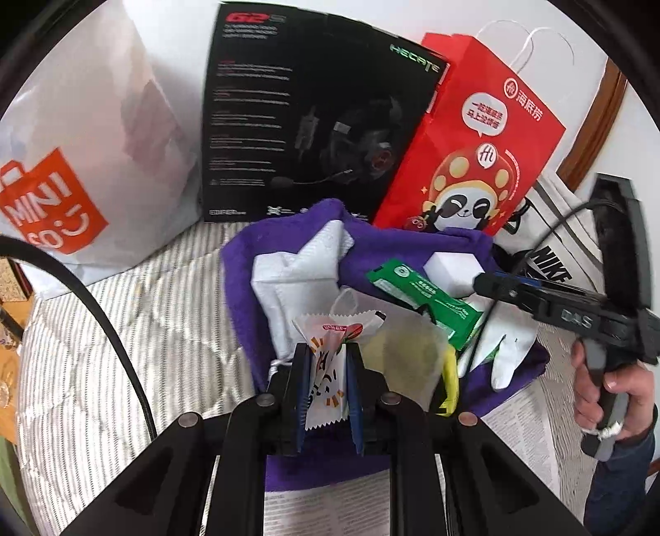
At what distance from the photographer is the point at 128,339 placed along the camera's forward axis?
16.4cm

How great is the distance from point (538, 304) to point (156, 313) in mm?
293

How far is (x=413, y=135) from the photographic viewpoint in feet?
0.719

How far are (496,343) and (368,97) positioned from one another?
26.6 cm

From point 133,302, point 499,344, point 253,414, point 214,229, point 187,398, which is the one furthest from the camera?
point 214,229

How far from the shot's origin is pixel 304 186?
9.90 inches

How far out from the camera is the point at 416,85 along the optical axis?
17.2 cm

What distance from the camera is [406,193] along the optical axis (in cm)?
27.4

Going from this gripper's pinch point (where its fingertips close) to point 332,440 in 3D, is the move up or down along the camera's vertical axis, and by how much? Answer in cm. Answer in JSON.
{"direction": "down", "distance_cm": 7.0}

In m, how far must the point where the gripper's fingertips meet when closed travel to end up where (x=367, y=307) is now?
0.079

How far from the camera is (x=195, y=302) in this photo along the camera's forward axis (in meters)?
0.204

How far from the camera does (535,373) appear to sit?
203 mm

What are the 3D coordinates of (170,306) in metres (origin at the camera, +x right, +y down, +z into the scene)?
(-0.138, 0.019, 0.194)

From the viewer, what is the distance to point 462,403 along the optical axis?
0.649 ft

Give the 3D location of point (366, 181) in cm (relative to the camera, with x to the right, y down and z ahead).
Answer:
(4.4, -11.6, 26.2)

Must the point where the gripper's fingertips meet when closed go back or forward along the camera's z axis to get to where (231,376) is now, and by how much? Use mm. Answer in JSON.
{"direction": "forward", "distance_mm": 46}

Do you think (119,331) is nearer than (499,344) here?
Yes

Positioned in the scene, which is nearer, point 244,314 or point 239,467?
point 239,467

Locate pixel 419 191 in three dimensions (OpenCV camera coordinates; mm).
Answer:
(110, -112, 270)

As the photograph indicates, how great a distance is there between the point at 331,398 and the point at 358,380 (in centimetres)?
2.7

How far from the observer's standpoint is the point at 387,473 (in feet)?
0.500

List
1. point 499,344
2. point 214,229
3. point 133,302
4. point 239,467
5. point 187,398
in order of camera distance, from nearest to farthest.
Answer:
point 239,467 → point 187,398 → point 133,302 → point 499,344 → point 214,229

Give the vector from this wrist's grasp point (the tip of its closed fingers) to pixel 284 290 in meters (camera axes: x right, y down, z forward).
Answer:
(-0.031, -0.031, 0.055)

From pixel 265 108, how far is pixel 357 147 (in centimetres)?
9.9

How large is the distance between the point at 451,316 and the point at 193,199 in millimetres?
288

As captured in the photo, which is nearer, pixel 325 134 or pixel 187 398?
pixel 187 398

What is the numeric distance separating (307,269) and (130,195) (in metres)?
0.153
